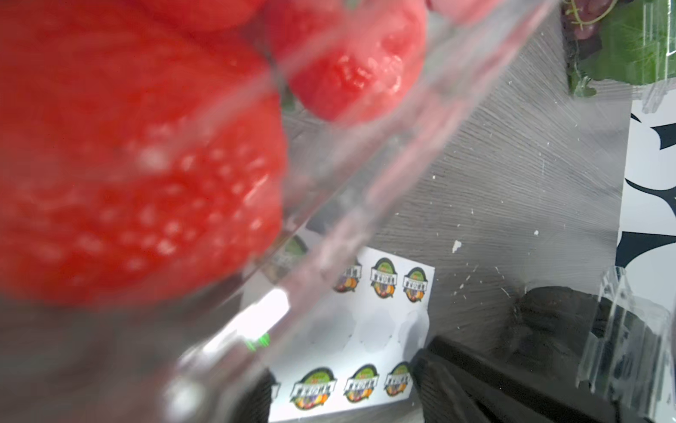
**Can you tell how far the surface at column 521, row 410 is from the camera?
A) 11cm B) 25cm C) 16cm**
A) 11cm

**Compute the depth of the surface at column 634, row 136 in camera coordinates.
A) 35cm B) 14cm C) 55cm D) 22cm**
C) 55cm

**Less than 40cm from the camera: is that where the surface at column 466, row 206 is?
A) No B) Yes**
B) Yes

**Check: the surface at column 501, row 175 nearer than 10cm to camera?
A) No B) Yes**
A) No

**How far away from the viewer does the surface at column 563, row 212 sit?
A) 15cm B) 31cm**
B) 31cm

**Estimate the extra distance from the camera to the surface at column 581, row 187 compared with the surface at column 289, row 400.
A) 12cm B) 23cm**
B) 23cm

